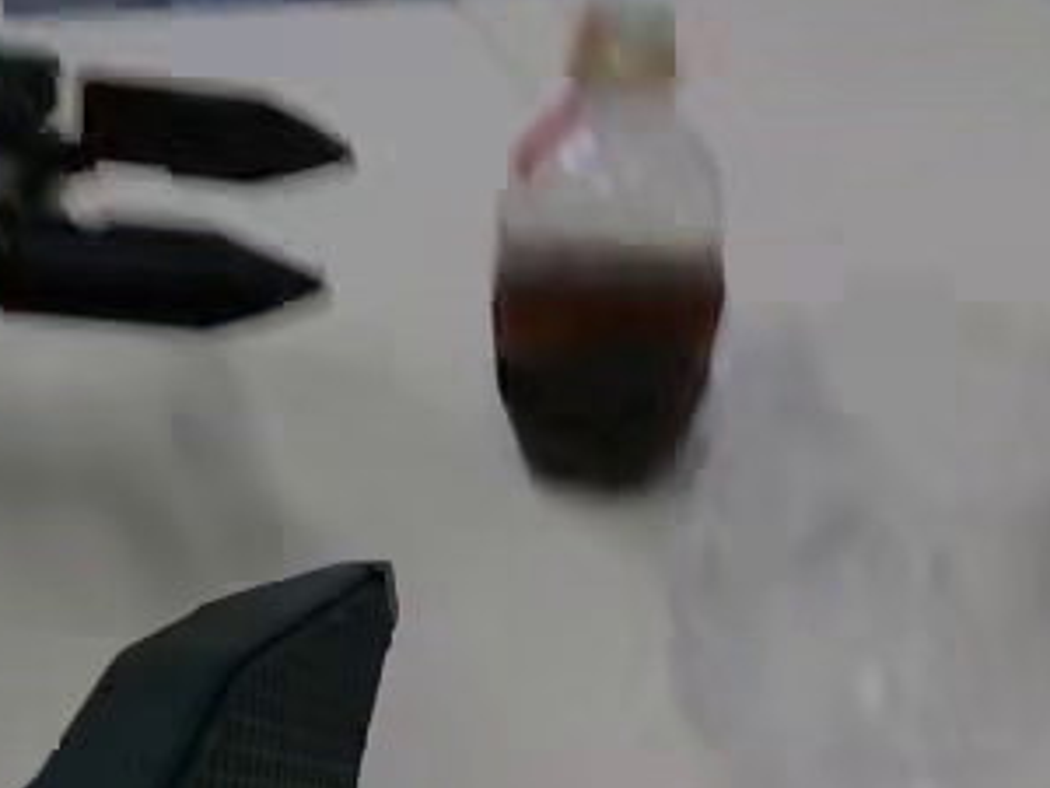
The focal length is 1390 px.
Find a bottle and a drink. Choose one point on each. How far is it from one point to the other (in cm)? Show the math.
Bottle: at (610, 215), depth ≈ 39.0 cm
Drink: at (603, 330), depth ≈ 40.5 cm
Gap across the image ≈ 3.1 cm
Depth gap = 40.5 − 39.0 = 1.5 cm
Straight-line distance = √(gap across the image² + depth gap²) = √(3.1² + 1.5²) = 3.4 cm
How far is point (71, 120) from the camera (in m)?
0.363
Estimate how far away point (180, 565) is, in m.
0.402
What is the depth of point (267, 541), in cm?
41.3
